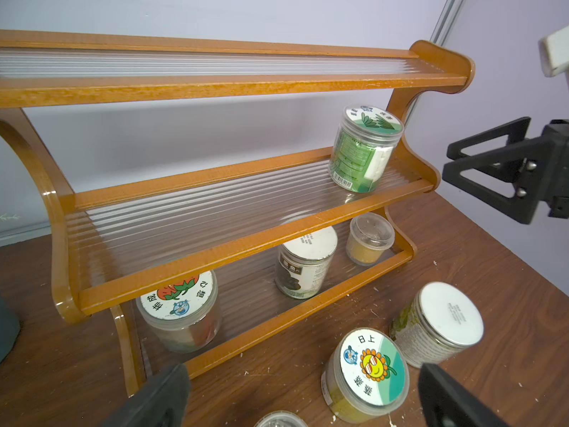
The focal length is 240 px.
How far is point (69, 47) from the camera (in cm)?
18.4
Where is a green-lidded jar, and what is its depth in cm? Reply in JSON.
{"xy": [371, 129], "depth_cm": 30.0}
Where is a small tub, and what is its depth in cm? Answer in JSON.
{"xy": [179, 310], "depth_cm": 25.6}
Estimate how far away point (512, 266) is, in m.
0.531
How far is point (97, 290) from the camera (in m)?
0.197
